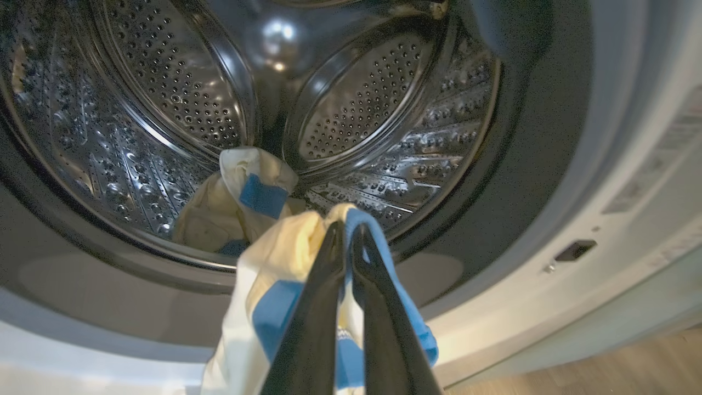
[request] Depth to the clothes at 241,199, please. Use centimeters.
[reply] 38.0 cm or so.
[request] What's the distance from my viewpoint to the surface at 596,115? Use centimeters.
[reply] Somewhere near 10.6 cm.
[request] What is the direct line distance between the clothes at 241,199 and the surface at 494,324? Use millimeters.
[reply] Just about 340 mm.
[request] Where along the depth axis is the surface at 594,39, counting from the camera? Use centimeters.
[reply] Around 9.1 cm.
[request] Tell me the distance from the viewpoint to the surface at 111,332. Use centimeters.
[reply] The depth is 16.5 cm.
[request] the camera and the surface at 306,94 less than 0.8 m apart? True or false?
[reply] True.
